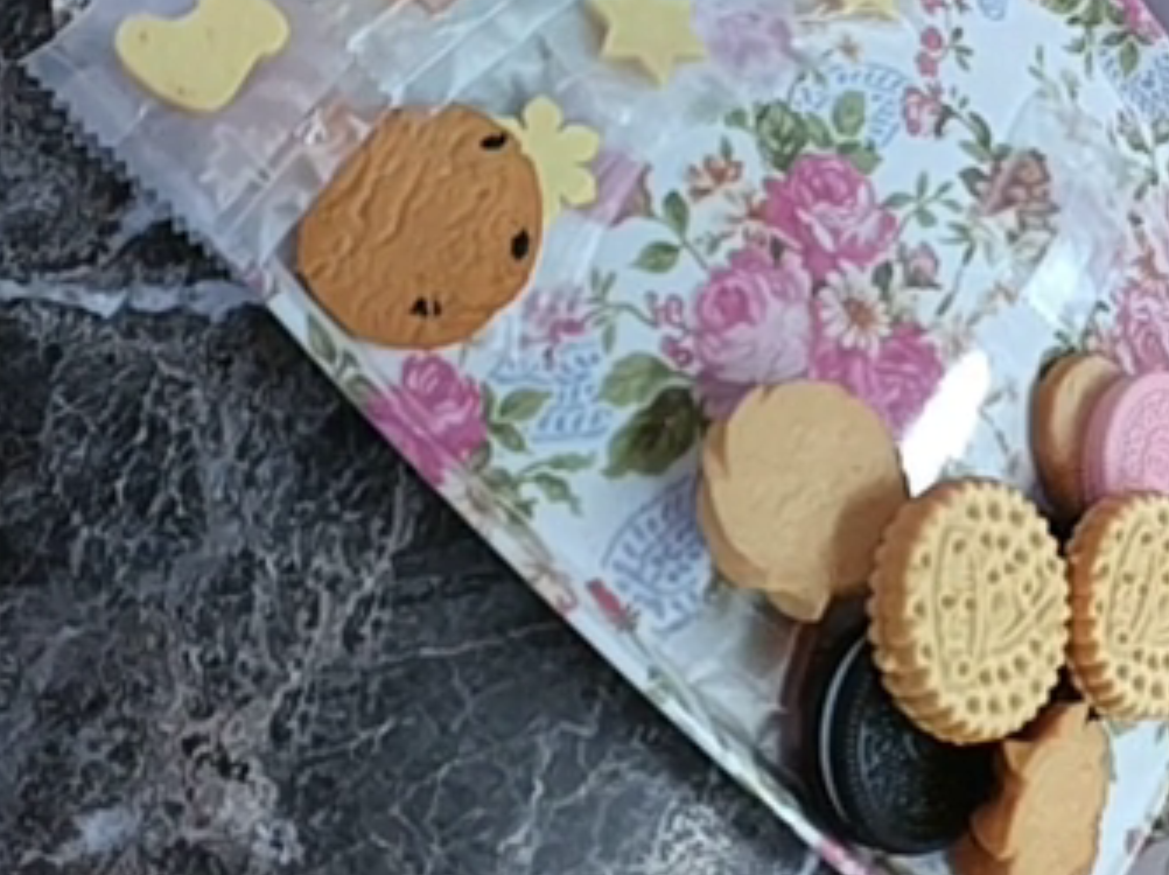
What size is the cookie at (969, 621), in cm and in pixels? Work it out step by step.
Real size ≈ 4.7 cm
Edge pixels: (969, 481), (969, 743)
Apparent size = 743 − 481 = 262 px
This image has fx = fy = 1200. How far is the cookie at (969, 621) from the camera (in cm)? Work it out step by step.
Depth = focal length × real size / apparent size = 1200 × 4.7 / 262 = 21.5 cm
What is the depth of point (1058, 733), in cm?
20.9
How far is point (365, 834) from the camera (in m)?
0.18
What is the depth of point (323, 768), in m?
0.18
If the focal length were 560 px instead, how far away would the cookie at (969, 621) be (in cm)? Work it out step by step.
Depth = focal length × real size / apparent size = 560 × 4.7 / 262 = 10.0 cm
